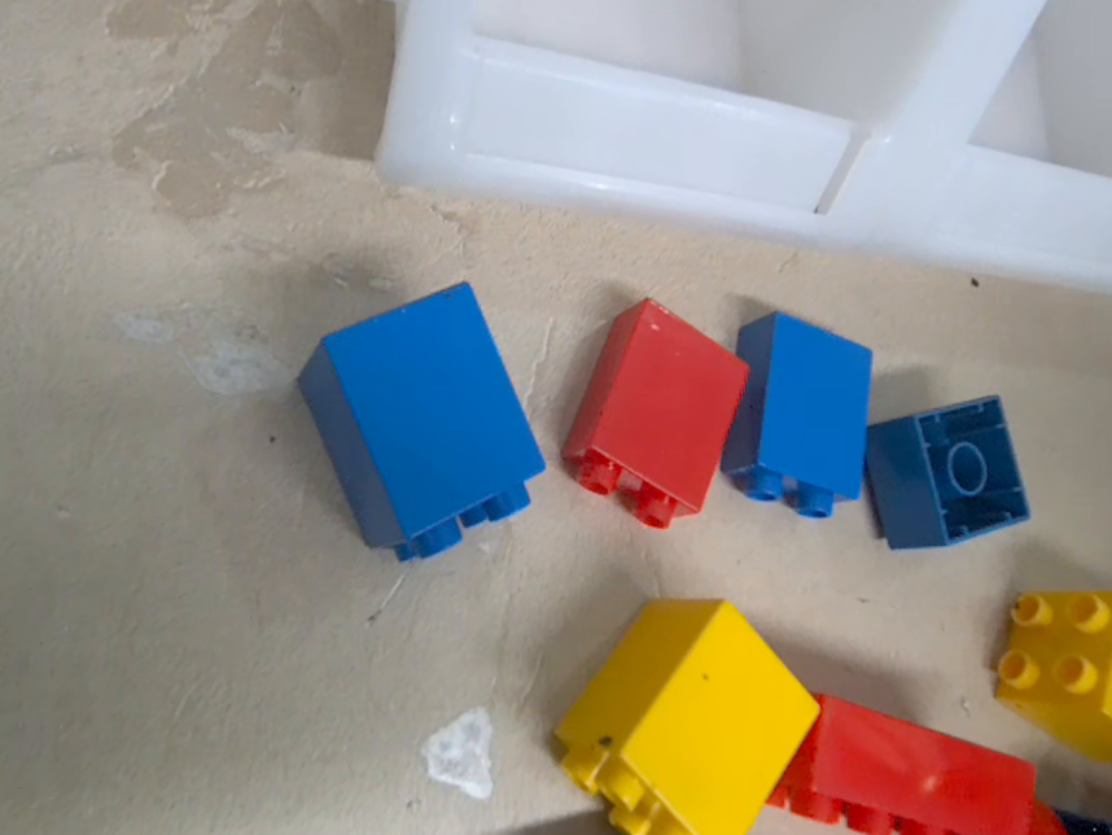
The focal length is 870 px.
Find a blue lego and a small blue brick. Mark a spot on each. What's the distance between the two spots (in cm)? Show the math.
Blue lego: at (405, 381), depth ≈ 16.5 cm
Small blue brick: at (940, 457), depth ≈ 22.7 cm
Gap across the image ≈ 13.3 cm
Depth gap = 22.7 − 16.5 = 6.2 cm
Straight-line distance = √(gap across the image² + depth gap²) = √(13.3² + 6.2²) = 14.7 cm
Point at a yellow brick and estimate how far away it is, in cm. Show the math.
Pixel: (681, 733)
Opposite edges: (618, 827), (758, 635)
Apparent size = √((758 − 618)² + (827 − 635)²) = 238 px
True size ≈ 5.0 cm
Distance from the camera = focal length × true size / apparent size = 870 × 5.0 / 238 = 18.3 cm
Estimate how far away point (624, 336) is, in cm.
20.9
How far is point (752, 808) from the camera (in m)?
0.177
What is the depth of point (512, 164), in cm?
17.7
